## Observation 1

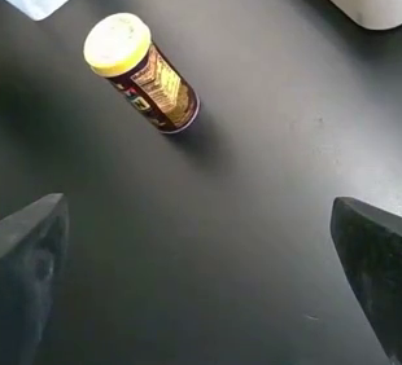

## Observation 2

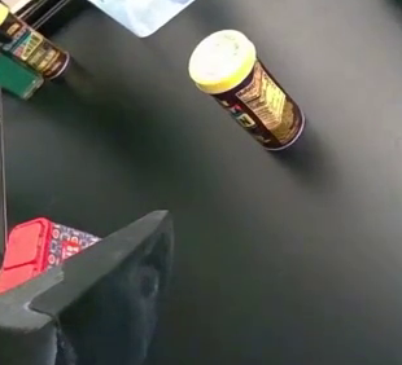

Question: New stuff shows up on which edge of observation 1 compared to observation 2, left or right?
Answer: Right

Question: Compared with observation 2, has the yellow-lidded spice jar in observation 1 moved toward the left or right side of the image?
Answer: Left

